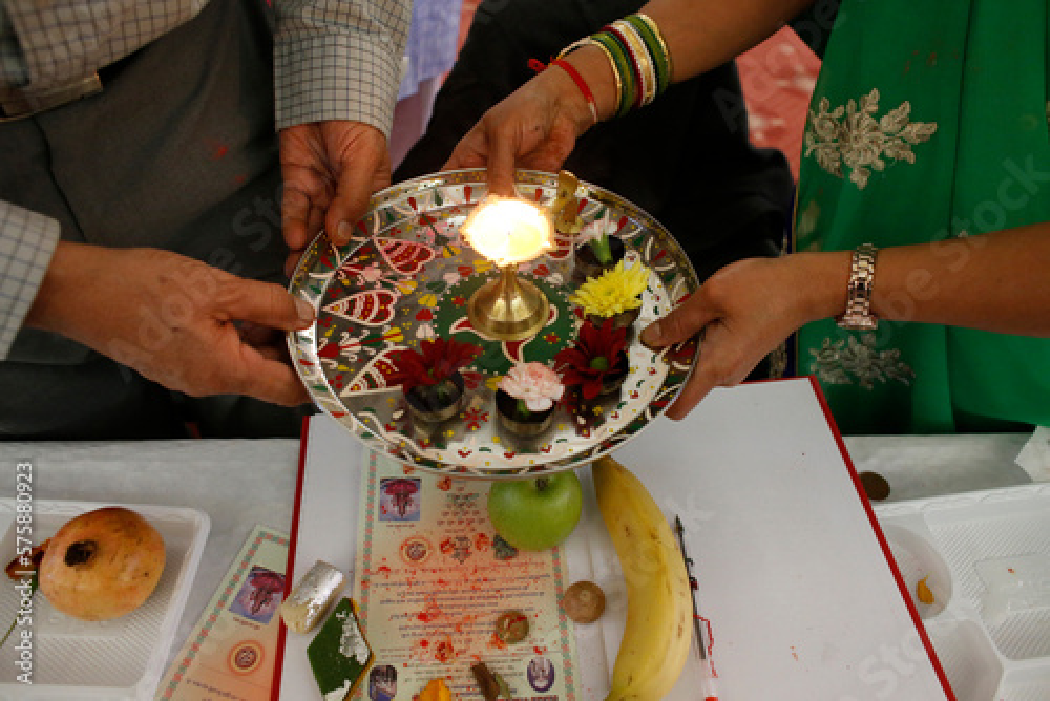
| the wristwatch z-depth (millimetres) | 594 |
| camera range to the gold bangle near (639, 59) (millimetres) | 731 |
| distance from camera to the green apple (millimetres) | 597 |
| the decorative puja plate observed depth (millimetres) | 643 |
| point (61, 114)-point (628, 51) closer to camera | point (61, 114) |
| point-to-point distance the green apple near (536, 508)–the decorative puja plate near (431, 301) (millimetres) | 169 |
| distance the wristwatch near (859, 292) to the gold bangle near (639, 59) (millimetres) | 278 |
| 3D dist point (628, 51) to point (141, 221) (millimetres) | 412 |
